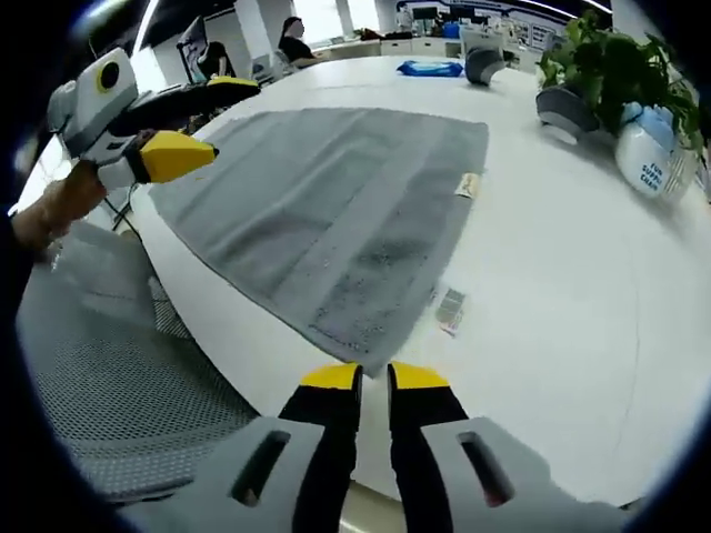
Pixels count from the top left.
- Under 2 inches from the camera, the white table near (556, 322)? Answer yes or no.
- no
- Under 7 inches from the camera, pixel (407, 181)? Answer yes or no.
- no
- Under 90 inches from the camera, pixel (266, 82)? Answer yes or no.
- no
- Under 2 inches from the camera, pixel (240, 84)? Answer yes or no.
- no
- Under 8 inches from the camera, pixel (206, 389)? Answer yes or no.
- yes
